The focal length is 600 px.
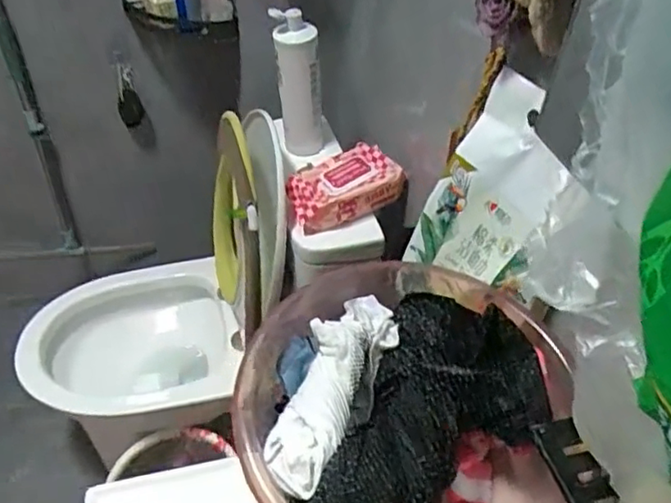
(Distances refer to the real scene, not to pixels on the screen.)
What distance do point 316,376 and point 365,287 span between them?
12.3 cm

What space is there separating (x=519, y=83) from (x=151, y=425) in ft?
3.323

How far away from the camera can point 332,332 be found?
0.590m

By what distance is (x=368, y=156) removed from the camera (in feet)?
3.328

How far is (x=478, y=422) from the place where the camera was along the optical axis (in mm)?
545

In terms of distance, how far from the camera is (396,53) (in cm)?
115.0

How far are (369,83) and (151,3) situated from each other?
0.460 m

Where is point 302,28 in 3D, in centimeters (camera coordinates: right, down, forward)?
(-5.3, -36.2, 97.7)

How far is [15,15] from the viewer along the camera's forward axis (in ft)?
4.309

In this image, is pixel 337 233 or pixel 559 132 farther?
pixel 337 233

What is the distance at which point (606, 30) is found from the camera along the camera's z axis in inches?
12.38

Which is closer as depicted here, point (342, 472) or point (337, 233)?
point (342, 472)

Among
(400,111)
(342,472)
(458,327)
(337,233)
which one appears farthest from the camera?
(400,111)

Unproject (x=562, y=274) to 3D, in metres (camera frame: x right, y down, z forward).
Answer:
(0.141, 0.014, 0.369)

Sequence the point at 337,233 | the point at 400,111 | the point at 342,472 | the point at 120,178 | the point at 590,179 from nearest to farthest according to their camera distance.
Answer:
1. the point at 590,179
2. the point at 342,472
3. the point at 337,233
4. the point at 400,111
5. the point at 120,178

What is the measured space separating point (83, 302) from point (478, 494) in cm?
98.2

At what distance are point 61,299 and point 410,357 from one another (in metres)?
0.946

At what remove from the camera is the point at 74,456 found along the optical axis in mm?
1284

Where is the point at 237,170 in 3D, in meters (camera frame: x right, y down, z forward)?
(-0.190, -0.156, 1.165)

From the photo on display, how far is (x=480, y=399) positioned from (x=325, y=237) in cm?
46.8

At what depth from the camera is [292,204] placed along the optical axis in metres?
0.977

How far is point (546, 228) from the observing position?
1.235 ft
